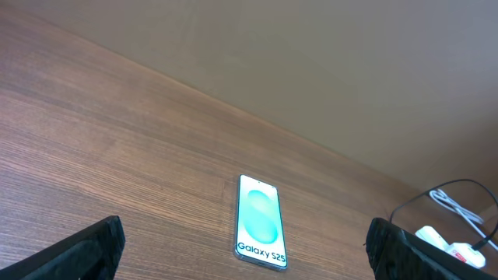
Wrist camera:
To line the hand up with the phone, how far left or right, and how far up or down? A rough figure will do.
0.01 metres right, 0.18 metres down.
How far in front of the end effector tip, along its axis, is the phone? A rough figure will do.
0.16 metres.
